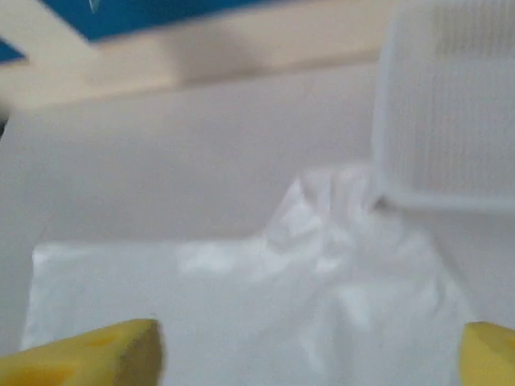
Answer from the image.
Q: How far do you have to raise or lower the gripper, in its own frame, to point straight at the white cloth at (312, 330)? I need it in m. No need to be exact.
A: 0.30m down
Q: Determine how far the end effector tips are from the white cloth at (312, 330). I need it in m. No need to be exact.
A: 0.42m
